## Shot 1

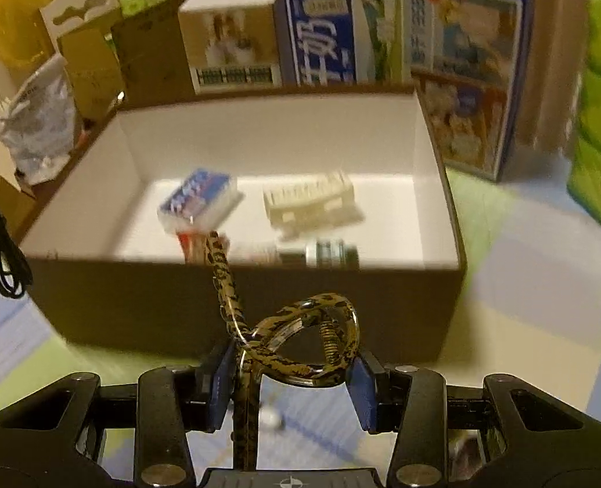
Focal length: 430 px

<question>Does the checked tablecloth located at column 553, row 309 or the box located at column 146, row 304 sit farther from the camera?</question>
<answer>The checked tablecloth</answer>
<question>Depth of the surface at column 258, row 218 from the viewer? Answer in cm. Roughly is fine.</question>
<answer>46 cm</answer>
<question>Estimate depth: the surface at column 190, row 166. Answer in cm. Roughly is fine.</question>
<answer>50 cm</answer>
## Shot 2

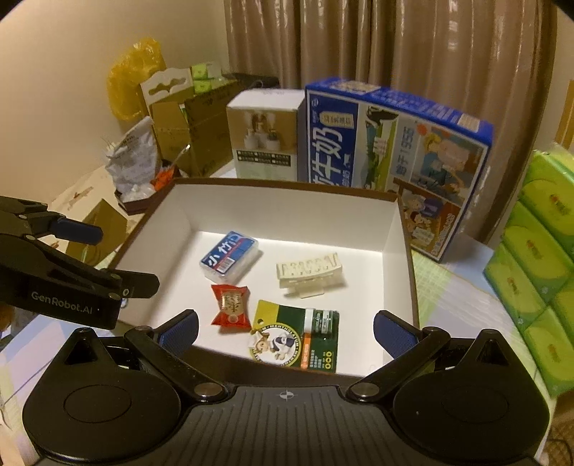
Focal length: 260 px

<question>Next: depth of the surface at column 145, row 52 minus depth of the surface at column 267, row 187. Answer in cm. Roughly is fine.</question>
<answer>65 cm</answer>
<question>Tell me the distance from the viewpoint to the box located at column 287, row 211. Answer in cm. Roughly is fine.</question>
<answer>39 cm</answer>
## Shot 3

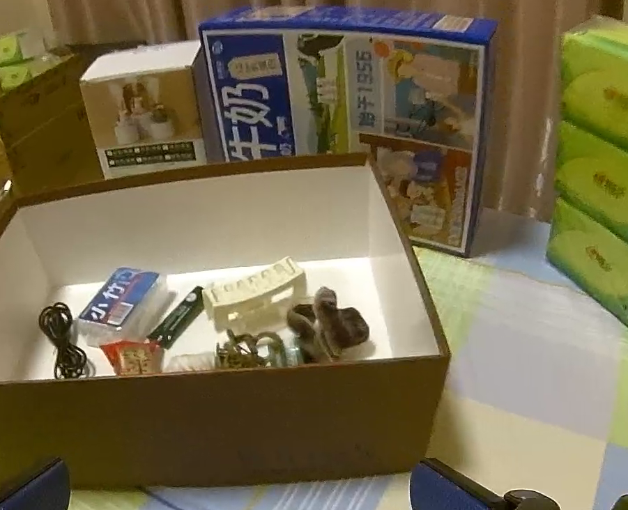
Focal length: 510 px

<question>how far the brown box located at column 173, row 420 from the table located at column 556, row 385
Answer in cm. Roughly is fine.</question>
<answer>30 cm</answer>
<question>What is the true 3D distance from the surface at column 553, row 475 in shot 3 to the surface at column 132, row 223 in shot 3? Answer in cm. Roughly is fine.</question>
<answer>42 cm</answer>
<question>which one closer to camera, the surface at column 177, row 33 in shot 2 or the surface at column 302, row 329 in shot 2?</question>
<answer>The surface at column 302, row 329 in shot 2</answer>
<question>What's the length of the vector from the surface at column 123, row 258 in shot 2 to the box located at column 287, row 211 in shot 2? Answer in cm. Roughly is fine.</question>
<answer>24 cm</answer>
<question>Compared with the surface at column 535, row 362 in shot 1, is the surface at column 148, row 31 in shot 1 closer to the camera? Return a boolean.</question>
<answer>False</answer>
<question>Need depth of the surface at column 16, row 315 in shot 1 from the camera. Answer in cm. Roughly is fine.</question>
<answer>39 cm</answer>
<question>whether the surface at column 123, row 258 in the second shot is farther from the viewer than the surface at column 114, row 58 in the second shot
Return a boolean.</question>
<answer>False</answer>
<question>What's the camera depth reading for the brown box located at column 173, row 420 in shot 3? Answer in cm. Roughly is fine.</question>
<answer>27 cm</answer>
